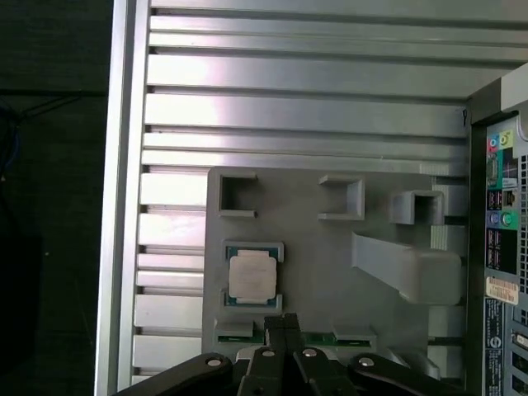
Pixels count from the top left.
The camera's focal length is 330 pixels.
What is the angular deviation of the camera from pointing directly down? Around 4°
